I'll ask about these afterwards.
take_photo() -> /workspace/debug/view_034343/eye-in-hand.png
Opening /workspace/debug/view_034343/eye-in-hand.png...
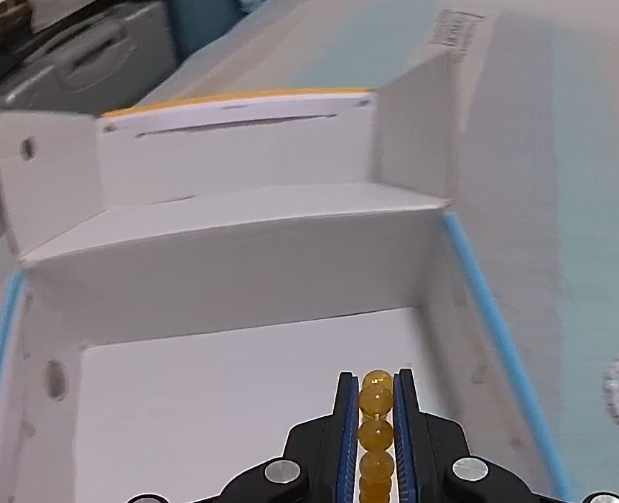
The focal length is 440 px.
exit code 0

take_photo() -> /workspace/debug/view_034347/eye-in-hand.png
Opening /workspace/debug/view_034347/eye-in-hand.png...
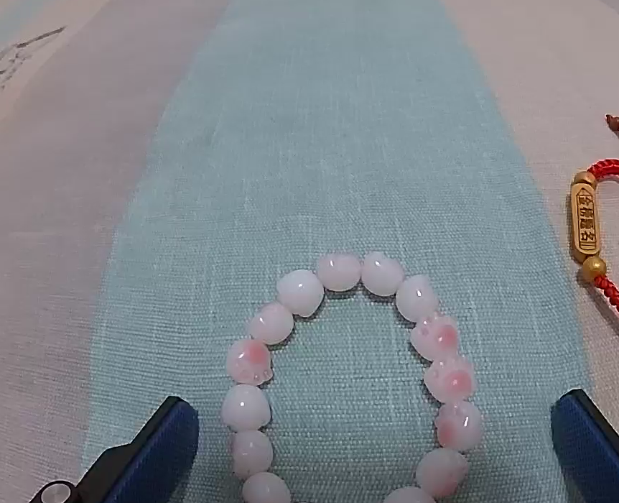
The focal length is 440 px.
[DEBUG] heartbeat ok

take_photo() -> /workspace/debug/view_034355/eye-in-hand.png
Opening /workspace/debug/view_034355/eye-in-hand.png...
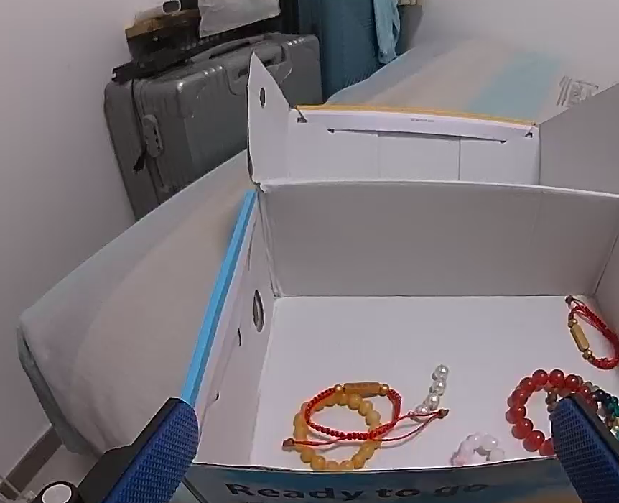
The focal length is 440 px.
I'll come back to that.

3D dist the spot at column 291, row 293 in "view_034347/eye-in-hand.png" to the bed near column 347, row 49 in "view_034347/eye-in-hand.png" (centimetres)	15
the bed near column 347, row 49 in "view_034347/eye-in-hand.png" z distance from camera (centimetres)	21
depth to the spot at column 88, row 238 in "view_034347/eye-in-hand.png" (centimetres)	15
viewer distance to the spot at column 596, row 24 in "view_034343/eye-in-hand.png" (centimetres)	90
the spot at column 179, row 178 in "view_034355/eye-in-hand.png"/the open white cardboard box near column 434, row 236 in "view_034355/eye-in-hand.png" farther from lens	spot at column 179, row 178 in "view_034355/eye-in-hand.png"
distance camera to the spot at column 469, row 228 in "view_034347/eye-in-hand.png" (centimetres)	13
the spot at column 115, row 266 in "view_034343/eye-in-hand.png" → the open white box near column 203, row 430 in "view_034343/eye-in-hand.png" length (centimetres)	14
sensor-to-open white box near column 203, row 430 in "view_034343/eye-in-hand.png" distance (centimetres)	32
